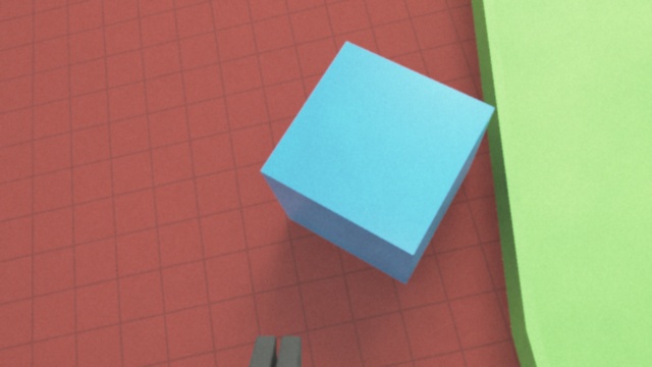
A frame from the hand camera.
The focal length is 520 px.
From the viewpoint of this photo, the cube near [376, 158] is 152 millimeters away.
Relative to the camera, the spot at [312, 16] sits at a depth of 232 millimeters.
From the lens, the spot at [21, 309] is about 200 millimeters away.
The spot at [277, 300] and the cube near [376, 158] are 71 millimeters apart.
The real-world distance between the spot at [622, 83] and the spot at [312, 16] is approximately 129 millimeters.
The spot at [622, 83] sits 203 millimeters from the camera.
